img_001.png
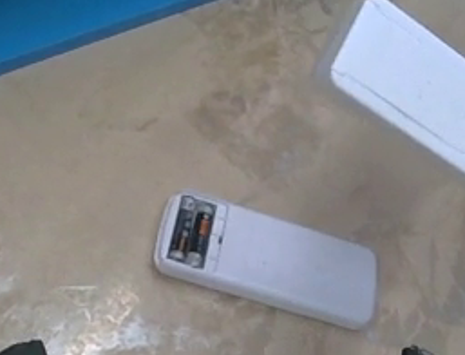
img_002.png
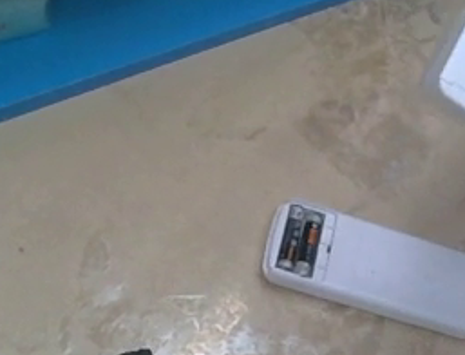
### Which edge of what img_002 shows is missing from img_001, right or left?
Left.

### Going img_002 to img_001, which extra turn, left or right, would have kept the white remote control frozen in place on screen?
Left.

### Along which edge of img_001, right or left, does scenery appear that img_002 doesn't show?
Right.

